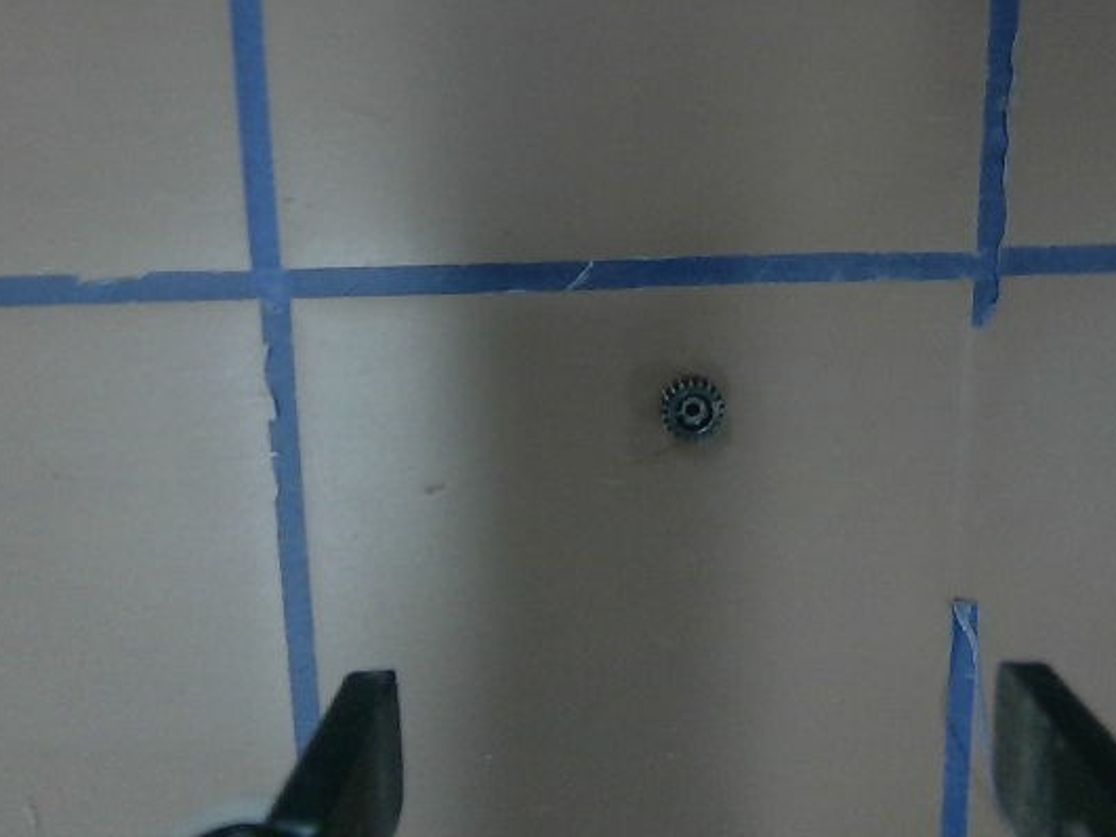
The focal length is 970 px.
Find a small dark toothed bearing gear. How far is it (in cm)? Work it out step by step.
Pixel: (690, 400)
Endpoints: (693, 375), (693, 440)
Apparent size = 440 - 375 = 65 px
Actual size ≈ 2.3 cm
Distance = focal length * actual size / apparent size = 970 * 2.3 / 65 = 34.3 cm
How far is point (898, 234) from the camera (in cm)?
33.0
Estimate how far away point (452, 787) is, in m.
0.36
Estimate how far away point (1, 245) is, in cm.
32.1
